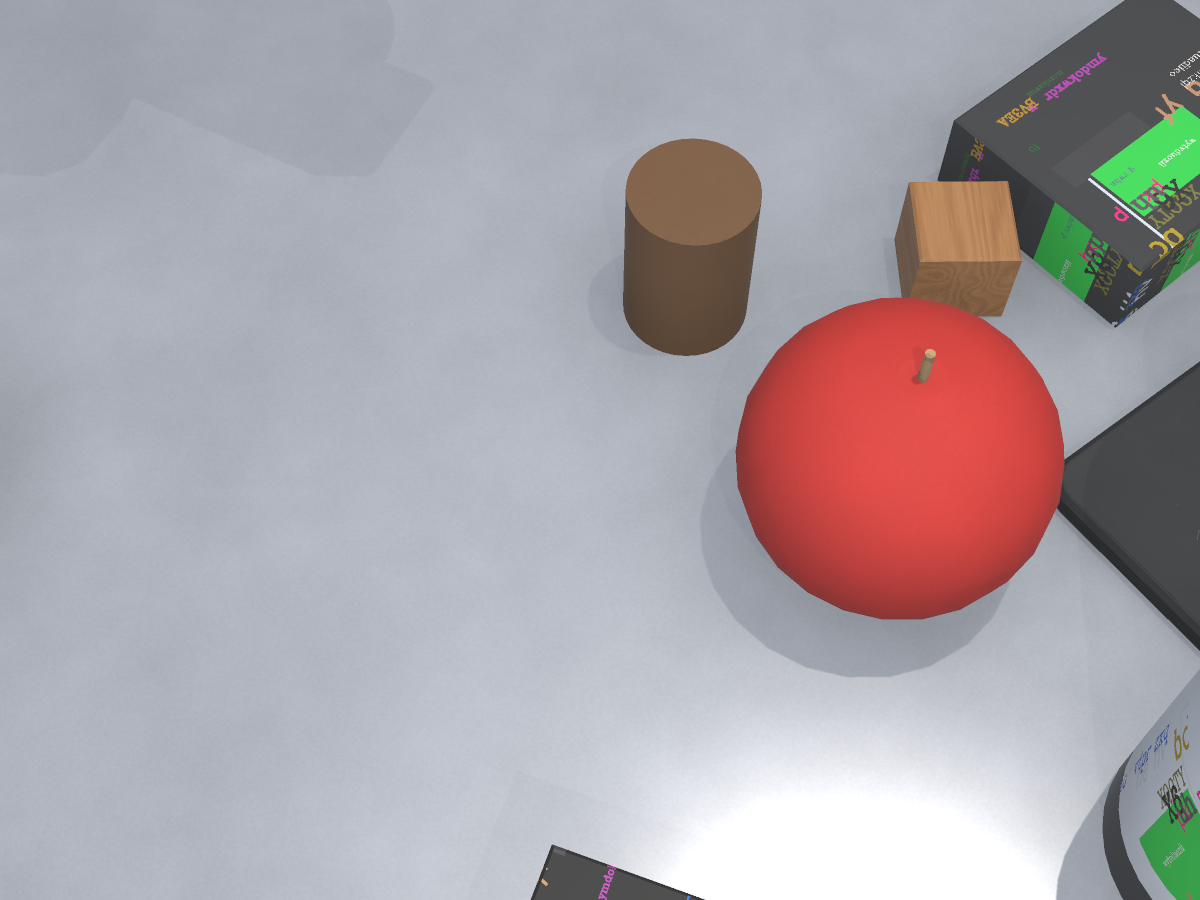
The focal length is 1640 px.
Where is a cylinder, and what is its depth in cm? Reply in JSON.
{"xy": [689, 245], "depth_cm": 42.7}
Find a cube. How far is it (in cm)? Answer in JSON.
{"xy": [958, 245], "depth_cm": 45.6}
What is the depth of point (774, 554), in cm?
40.2
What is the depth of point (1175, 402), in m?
0.45
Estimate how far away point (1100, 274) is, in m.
0.47
